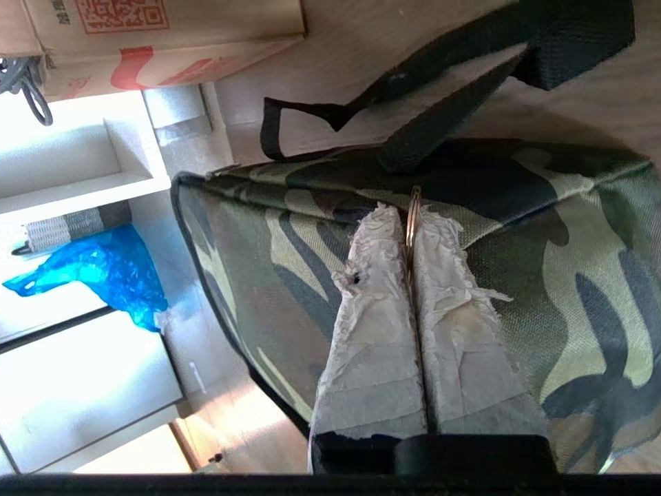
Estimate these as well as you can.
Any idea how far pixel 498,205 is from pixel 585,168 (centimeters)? roughly 6.6 centimeters
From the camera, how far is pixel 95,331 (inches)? roughly 104.8 inches
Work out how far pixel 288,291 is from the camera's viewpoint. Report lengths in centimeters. roughly 26.1 centimeters
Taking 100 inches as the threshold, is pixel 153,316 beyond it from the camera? no
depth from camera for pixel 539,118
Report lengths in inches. roughly 10.9 inches
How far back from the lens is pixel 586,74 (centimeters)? roughly 24.4 centimeters
